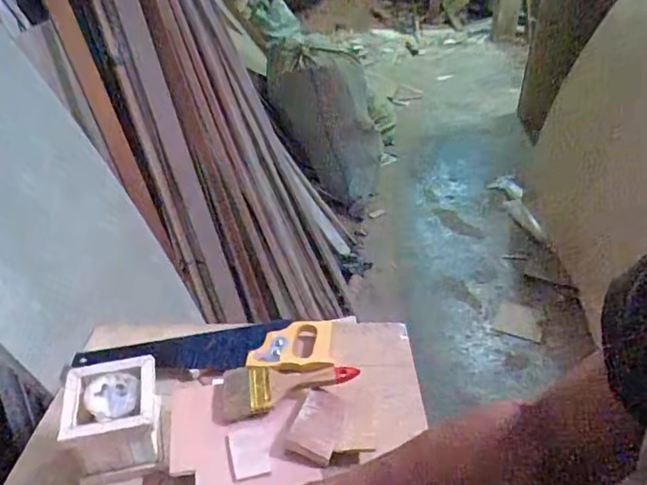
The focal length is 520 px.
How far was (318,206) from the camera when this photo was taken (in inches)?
94.34

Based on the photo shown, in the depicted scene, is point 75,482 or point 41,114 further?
point 41,114

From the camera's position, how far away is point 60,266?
1.15 m

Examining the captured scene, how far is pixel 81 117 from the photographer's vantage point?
1237mm

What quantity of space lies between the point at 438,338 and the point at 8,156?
1.62 metres

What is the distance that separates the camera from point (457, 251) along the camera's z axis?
2.64 meters

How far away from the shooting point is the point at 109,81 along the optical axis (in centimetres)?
132.1

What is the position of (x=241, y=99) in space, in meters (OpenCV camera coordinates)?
(-0.276, -0.481, 1.748)

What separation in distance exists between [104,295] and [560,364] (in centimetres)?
166.0

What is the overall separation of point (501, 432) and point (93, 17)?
137.3 centimetres

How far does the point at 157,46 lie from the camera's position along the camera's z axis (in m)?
1.51

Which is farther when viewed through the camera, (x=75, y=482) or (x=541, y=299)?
(x=541, y=299)

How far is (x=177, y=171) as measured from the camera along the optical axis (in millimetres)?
1465

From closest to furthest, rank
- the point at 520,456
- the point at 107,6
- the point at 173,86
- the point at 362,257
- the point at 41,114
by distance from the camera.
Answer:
the point at 520,456 < the point at 41,114 < the point at 107,6 < the point at 173,86 < the point at 362,257

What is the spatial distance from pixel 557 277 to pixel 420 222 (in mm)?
768

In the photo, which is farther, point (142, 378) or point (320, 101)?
point (320, 101)

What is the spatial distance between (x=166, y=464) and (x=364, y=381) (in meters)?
0.31

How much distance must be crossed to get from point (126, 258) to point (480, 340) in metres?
1.41

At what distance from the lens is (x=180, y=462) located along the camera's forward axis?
0.66 metres

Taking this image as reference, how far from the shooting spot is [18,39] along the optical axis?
3.754ft

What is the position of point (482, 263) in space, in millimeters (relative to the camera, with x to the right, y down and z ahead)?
(754, 102, 2511)

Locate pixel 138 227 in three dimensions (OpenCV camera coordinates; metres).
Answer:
(-0.437, -0.034, 1.210)

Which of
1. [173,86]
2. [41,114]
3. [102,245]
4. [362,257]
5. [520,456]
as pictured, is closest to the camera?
[520,456]
